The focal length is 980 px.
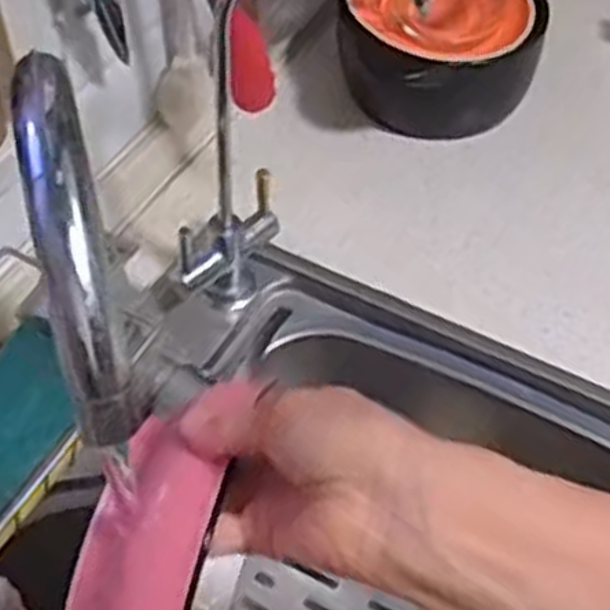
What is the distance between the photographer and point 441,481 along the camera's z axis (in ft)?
1.12

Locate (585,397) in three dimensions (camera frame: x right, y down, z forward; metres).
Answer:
(0.189, 0.062, 0.652)

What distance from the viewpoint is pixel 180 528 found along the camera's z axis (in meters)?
0.41

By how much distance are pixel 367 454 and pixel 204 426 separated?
8.7cm

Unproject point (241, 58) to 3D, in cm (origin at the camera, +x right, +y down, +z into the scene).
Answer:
(-4.3, -16.8, 66.9)

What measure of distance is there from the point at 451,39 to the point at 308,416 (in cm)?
53.1

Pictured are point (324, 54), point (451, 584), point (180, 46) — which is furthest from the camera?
point (324, 54)

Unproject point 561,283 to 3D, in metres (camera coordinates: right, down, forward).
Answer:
(0.191, -0.016, 0.721)

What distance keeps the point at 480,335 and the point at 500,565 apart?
36.3cm

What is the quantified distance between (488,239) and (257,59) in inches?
8.91

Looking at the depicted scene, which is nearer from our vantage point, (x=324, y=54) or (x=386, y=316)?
(x=386, y=316)

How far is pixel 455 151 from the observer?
0.82m

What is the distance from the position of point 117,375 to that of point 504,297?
42.6 cm

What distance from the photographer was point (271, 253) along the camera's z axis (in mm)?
731

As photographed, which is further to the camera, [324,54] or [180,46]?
[324,54]

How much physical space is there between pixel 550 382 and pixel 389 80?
30.9 cm

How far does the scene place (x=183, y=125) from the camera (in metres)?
0.77

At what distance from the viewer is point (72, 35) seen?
0.65 meters

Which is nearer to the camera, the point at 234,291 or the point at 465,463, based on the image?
the point at 465,463

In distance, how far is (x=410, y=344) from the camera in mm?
691

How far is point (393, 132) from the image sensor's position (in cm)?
83.8

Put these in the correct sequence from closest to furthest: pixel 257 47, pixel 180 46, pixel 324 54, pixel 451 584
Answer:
1. pixel 451 584
2. pixel 257 47
3. pixel 180 46
4. pixel 324 54

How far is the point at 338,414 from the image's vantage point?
1.194 feet
